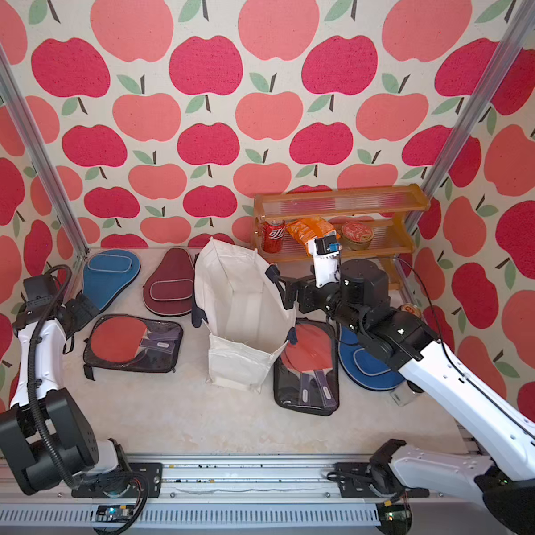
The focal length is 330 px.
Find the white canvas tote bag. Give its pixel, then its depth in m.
(234, 302), 1.063 m
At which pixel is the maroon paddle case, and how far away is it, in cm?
(170, 283), 106.7 cm
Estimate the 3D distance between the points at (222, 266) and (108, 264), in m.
0.418
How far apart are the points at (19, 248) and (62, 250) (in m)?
0.216
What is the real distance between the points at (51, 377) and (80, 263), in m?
0.873
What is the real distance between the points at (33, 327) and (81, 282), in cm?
58.5
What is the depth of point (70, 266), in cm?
121.5
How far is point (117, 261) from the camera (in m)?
1.138
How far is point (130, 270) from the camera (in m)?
1.119
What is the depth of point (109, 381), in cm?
91.6
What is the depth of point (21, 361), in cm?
49.6
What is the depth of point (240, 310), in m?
1.043
